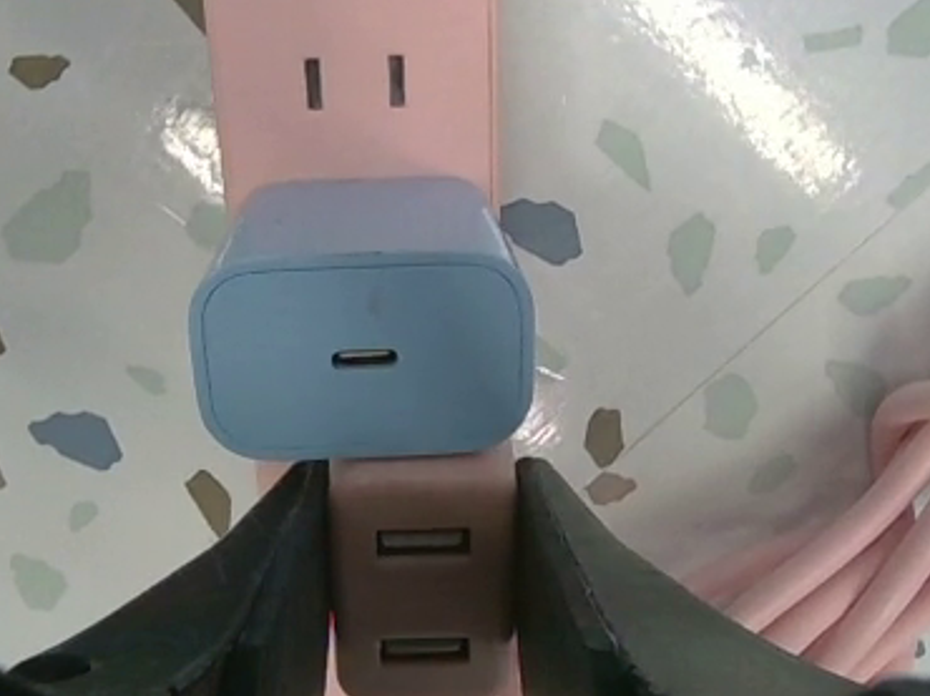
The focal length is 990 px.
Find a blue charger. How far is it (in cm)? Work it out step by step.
Pixel: (365, 310)
Edges: (191, 323), (533, 314)
Size in the image = √((533 − 191)² + (323 − 314)²) = 342 px
Real size ≈ 4.2 cm
Distance = focal length × real size / size in the image = 990 × 4.2 / 342 = 12.2 cm
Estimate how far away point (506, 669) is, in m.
0.14
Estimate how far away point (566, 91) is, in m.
0.18
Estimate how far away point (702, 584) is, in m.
0.21
